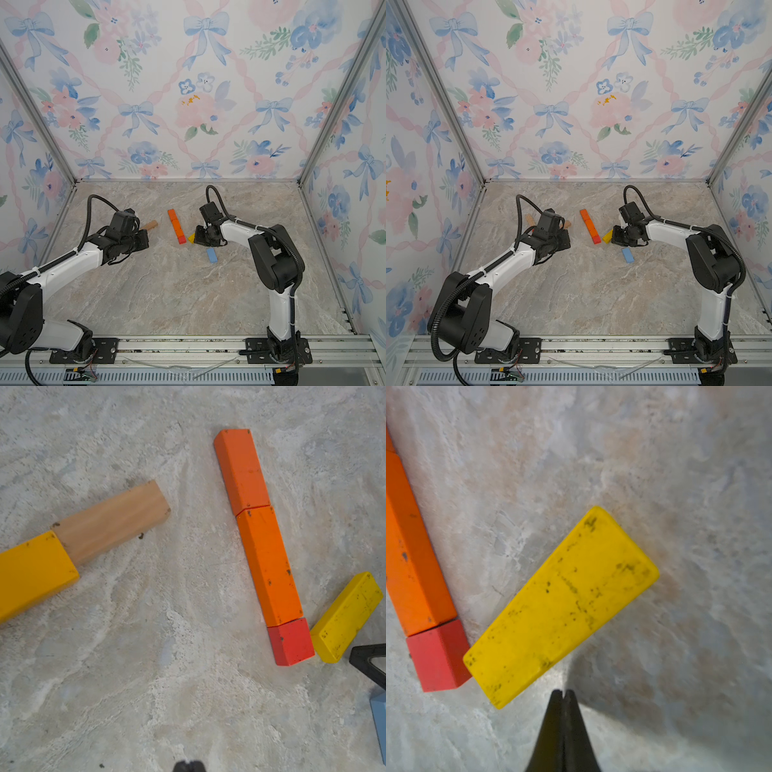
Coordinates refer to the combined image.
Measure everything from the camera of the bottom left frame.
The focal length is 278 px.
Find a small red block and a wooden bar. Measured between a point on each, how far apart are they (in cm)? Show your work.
Small red block: at (290, 647), depth ≈ 21.8 cm
Wooden bar: at (112, 526), depth ≈ 17.6 cm
Difference in the image plane ≈ 14.9 cm
Depth difference = 21.8 - 17.6 = 4.2 cm
Total distance = √(difference in the image plane² + depth difference²) = √(14.9² + 4.2²) = 15.5 cm
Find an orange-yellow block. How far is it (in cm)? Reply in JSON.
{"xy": [9, 581], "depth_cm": 14.9}
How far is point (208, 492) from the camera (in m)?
0.22
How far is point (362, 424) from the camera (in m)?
0.31
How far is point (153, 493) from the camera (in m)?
0.19
